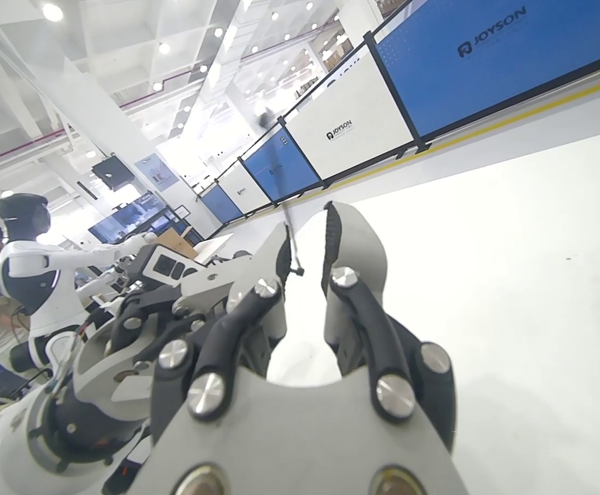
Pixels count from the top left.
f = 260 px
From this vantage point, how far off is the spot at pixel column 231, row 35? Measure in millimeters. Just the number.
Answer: 4732
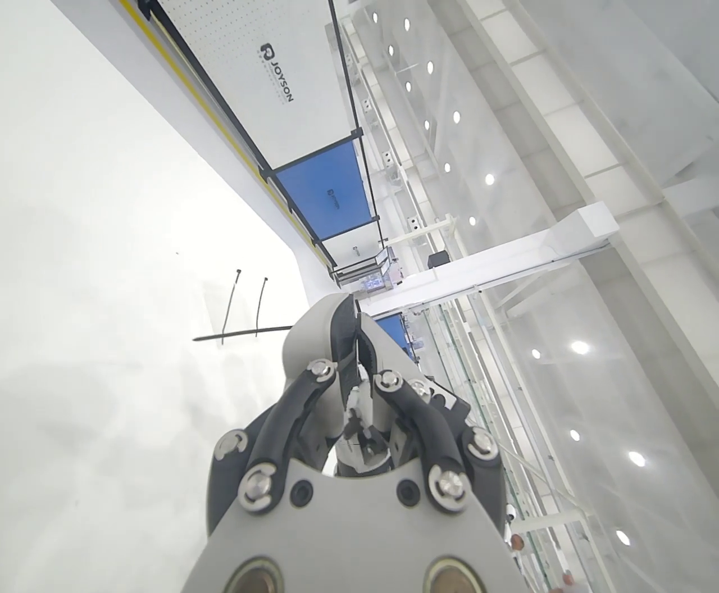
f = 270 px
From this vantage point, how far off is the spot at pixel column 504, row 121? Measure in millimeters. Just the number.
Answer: 3533
